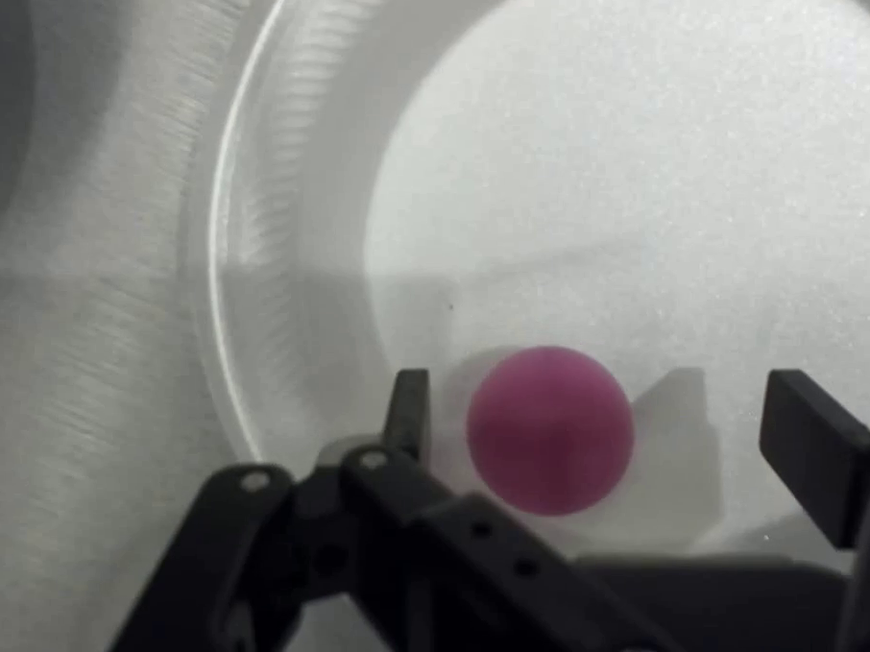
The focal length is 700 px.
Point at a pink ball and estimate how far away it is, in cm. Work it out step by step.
Pixel: (548, 422)
Endpoints: (550, 347), (550, 515)
Size in the image = 515 - 347 = 168 px
Physical size ≈ 4.0 cm
Depth = focal length * physical size / size in the image = 700 * 4.0 / 168 = 16.7 cm
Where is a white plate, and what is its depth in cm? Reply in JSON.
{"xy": [693, 168], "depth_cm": 18.3}
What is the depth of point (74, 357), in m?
0.19
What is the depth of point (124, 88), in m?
0.18
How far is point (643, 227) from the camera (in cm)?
18.6
